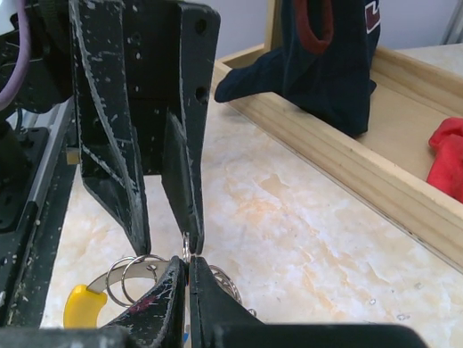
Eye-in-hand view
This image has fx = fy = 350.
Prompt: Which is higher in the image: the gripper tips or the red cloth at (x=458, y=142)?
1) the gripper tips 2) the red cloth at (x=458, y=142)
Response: 2)

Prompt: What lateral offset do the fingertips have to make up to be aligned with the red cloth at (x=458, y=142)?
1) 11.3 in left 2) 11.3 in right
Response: 2)

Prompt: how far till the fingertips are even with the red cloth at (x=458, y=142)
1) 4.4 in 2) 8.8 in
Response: 2)

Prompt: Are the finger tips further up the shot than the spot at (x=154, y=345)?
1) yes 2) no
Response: 1)

